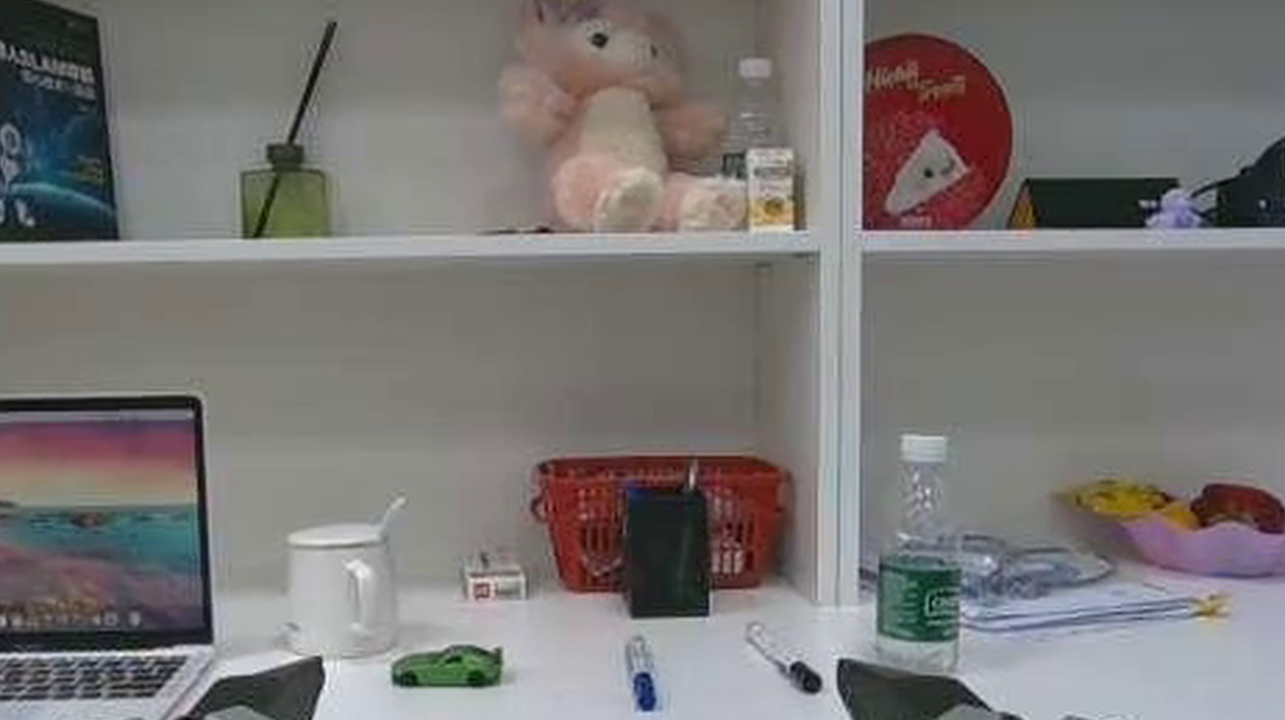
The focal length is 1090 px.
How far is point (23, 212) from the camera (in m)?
1.038
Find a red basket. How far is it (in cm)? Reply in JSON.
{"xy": [577, 490], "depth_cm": 104.3}
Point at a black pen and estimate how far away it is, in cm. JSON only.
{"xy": [799, 674], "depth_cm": 77.4}
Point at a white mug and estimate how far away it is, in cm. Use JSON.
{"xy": [340, 568], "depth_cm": 85.8}
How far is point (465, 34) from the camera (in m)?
1.170
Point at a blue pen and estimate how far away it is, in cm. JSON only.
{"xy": [638, 657], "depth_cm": 83.5}
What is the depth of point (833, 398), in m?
0.983
